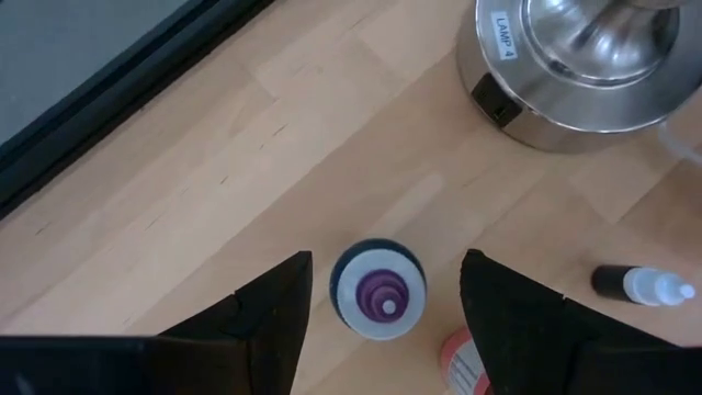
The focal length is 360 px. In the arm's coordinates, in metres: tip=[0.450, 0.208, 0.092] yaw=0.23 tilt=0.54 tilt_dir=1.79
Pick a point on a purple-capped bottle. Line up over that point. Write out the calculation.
Purple-capped bottle: at (382, 298)
Spot straight below the gripper: (386, 263)
Error right in the picture ≈ -0.002 m
Error up in the picture ≈ -0.011 m
Picture right, in the arm's axes = (cos(yaw), sin(yaw)) = (cos(0.23), sin(0.23)) = (0.974, 0.228)
Picture up, in the arm's axes = (-sin(yaw), cos(yaw)) = (-0.228, 0.974)
Move = error right * picture right + error up * picture up = -0.002 * (0.974, 0.228) + (-0.011) * (-0.228, 0.974) = (0.001, -0.011) m
Goal = tip + move = (0.450, 0.208) + (0.001, -0.011) = (0.451, 0.197) m
Length of the move = sqrt(0.001^2 + (-0.011)^2) = 0.011 m
Already lined up (within 0.02 m)? 0.011 < 0.02, so yes
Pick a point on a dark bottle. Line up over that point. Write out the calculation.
Dark bottle: at (643, 286)
Spot straight below the gripper: (386, 263)
Error right in the picture ≈ 0.125 m
Error up in the picture ≈ -0.011 m
Picture right, in the arm's axes = (cos(yaw), sin(yaw)) = (cos(0.23), sin(0.23)) = (0.974, 0.228)
Picture up, in the arm's axes = (-sin(yaw), cos(yaw)) = (-0.228, 0.974)
Move = error right * picture right + error up * picture up = 0.125 * (0.974, 0.228) + (-0.011) * (-0.228, 0.974) = (0.124, 0.018) m
Goal = tip + move = (0.450, 0.208) + (0.124, 0.018) = (0.574, 0.226) m
Length of the move = sqrt(0.124^2 + 0.018^2) = 0.125 m
Already lined up (within 0.02 m)? 0.125 >= 0.02, so no
